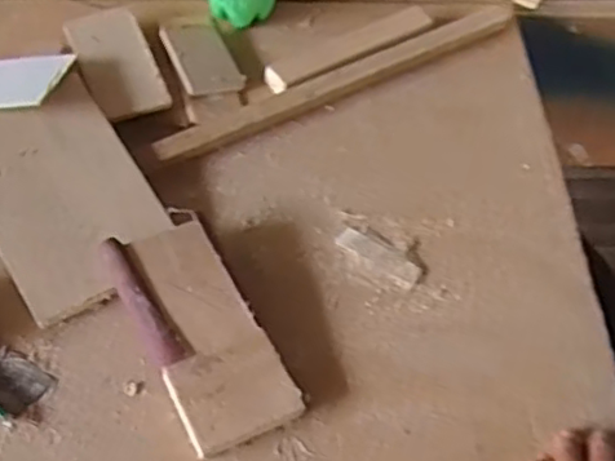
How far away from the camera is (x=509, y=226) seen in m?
0.578

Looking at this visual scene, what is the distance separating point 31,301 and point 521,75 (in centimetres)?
43.6

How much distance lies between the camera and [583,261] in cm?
56.7

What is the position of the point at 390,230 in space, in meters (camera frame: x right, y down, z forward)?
(0.060, 0.000, 0.566)

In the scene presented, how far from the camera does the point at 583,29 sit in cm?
74.9

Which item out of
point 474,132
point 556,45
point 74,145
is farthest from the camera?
point 556,45

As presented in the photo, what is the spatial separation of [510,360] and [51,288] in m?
0.309

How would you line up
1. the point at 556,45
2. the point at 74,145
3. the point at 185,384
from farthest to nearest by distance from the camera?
the point at 556,45
the point at 74,145
the point at 185,384

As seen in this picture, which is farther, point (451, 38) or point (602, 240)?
point (602, 240)

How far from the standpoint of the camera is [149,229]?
0.527 metres

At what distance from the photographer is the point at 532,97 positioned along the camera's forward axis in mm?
652

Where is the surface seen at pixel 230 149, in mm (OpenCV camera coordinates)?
(-60, -63, 597)

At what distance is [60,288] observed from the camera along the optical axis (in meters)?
0.502

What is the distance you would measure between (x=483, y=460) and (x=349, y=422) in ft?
0.275

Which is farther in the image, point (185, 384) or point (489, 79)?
point (489, 79)

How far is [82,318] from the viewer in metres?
0.499

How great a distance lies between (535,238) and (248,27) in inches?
11.76

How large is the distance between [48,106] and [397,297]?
0.935 ft

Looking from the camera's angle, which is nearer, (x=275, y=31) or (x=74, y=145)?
(x=74, y=145)

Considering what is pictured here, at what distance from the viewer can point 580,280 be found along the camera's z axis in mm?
555

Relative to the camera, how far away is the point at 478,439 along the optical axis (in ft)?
1.579

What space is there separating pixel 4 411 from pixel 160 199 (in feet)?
0.592

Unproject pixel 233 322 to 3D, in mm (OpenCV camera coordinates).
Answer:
(-47, 59, 486)
